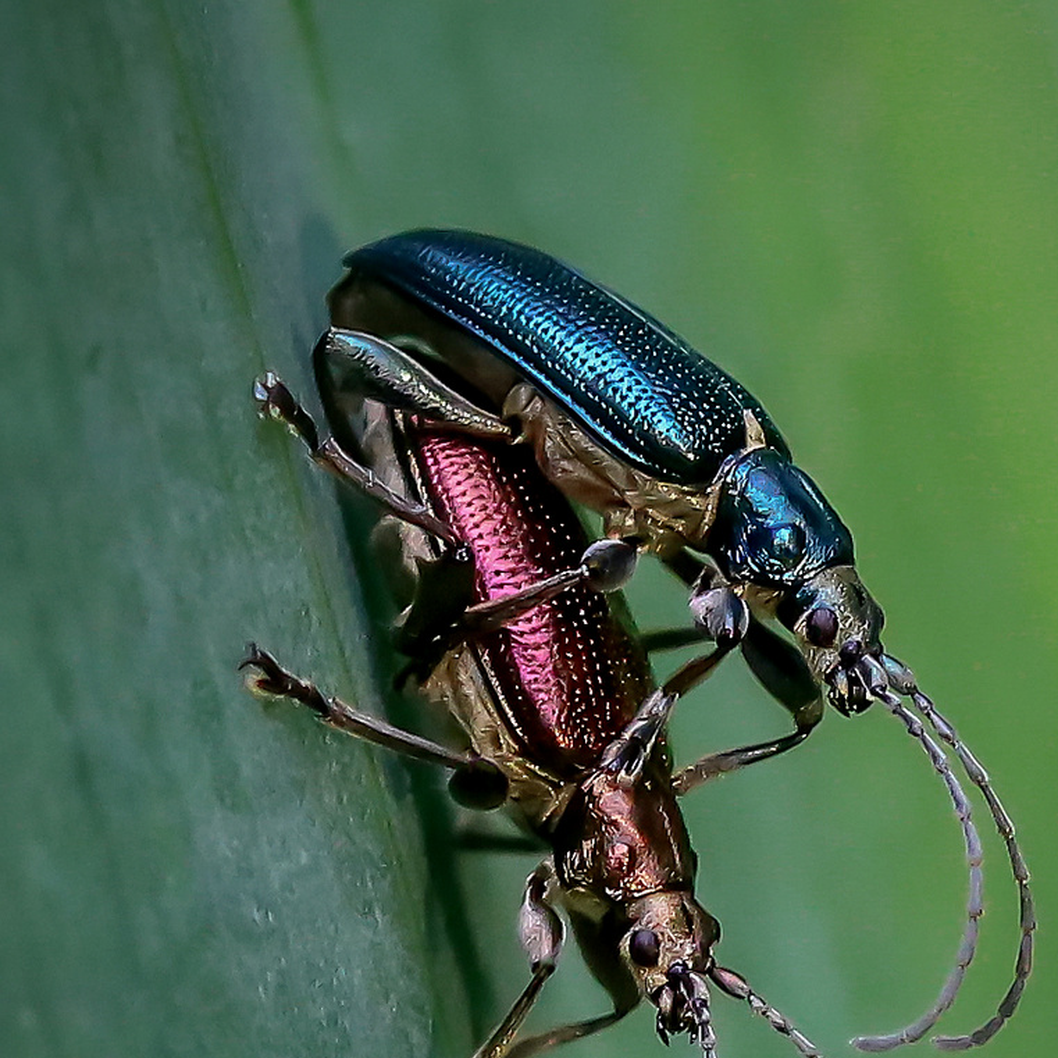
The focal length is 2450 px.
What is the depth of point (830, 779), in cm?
3.2
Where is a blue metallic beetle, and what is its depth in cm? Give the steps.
Pixel: (640, 484)
Edge pixels: (359, 250), (1029, 887)
Span in the image = sqrt((1029 - 359)**2 + (887 - 250)**2) = 924 px
Physical span ~ 1.1 cm
Depth = focal length * physical span / span in the image = 2450 * 1.1 / 924 = 2.9 cm
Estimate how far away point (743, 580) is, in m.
0.03
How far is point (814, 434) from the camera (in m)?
0.03
